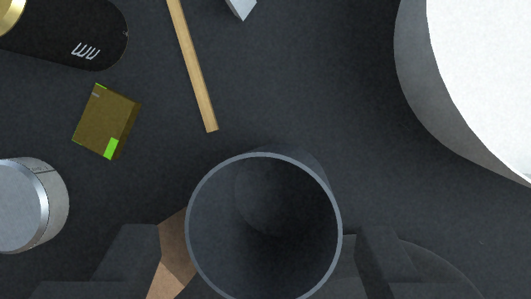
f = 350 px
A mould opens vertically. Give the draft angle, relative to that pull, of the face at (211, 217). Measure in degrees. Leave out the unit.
0
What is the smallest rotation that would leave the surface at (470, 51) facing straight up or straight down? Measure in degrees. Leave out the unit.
0
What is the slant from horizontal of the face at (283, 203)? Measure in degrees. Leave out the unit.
0
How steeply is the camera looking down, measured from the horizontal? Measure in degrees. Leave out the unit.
82
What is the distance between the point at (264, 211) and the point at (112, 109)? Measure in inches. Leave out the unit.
6
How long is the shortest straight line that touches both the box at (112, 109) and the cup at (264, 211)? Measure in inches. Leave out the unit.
4
